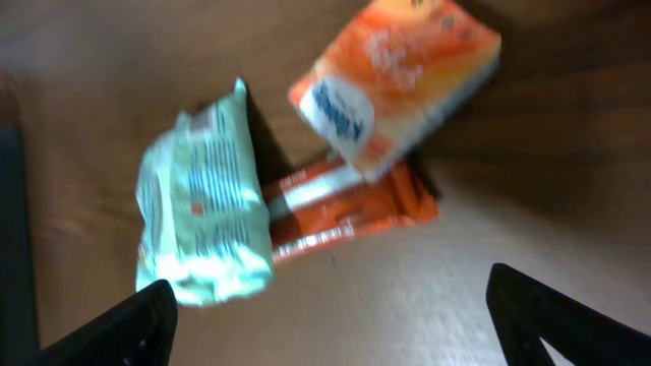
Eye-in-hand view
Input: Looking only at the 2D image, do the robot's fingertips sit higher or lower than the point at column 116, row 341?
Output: The robot's fingertips are higher in the 2D image.
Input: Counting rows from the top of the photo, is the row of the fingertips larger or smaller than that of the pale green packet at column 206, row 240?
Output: The row number is larger for the fingertips.
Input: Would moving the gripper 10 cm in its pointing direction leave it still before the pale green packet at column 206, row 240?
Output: No.
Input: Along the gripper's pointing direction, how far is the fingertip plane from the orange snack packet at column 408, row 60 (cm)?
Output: Roughly 6.2 cm.
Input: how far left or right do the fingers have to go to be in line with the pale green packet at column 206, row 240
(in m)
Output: For the pale green packet at column 206, row 240: 0.054 m to the left.
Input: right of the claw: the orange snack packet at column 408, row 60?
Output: Yes.
